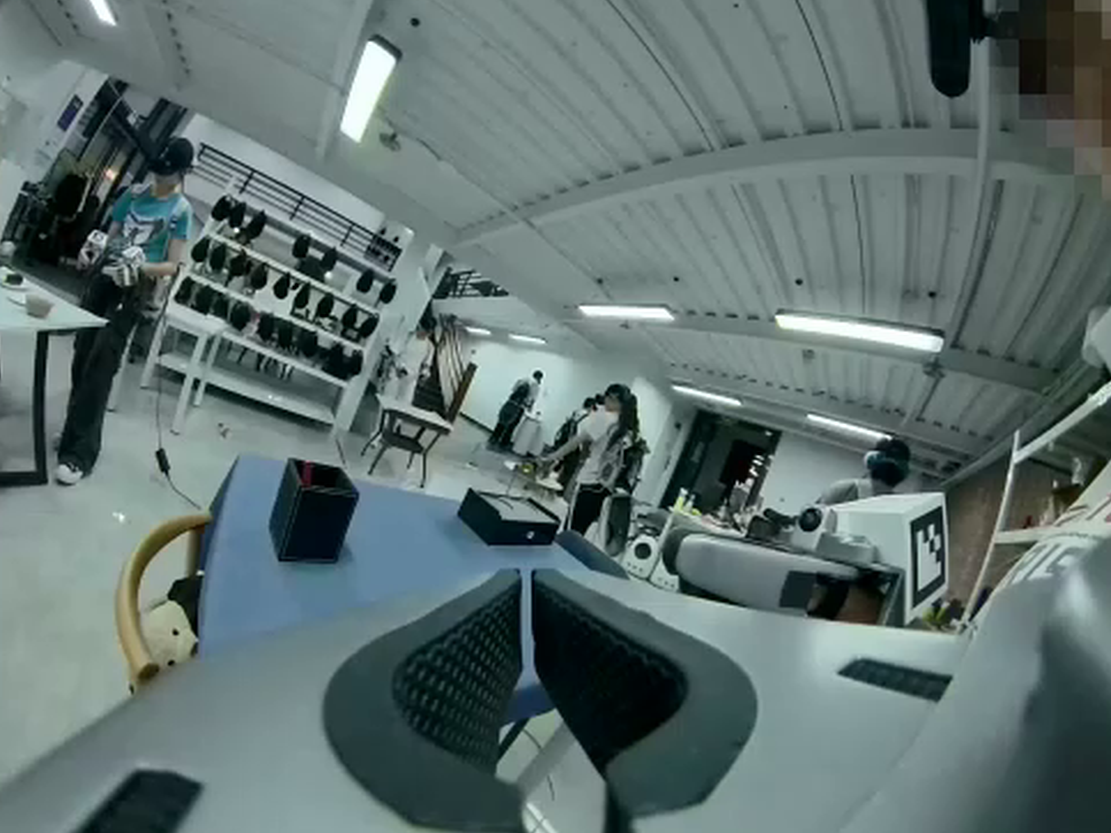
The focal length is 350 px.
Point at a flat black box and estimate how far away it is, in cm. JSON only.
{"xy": [507, 518], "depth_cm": 76.1}
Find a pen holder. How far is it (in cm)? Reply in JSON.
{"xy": [313, 509], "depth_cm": 40.3}
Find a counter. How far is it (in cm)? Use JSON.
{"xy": [382, 567], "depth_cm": 50.0}
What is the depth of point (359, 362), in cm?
330.1
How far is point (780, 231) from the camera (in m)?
1.861
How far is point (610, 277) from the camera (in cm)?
378.0
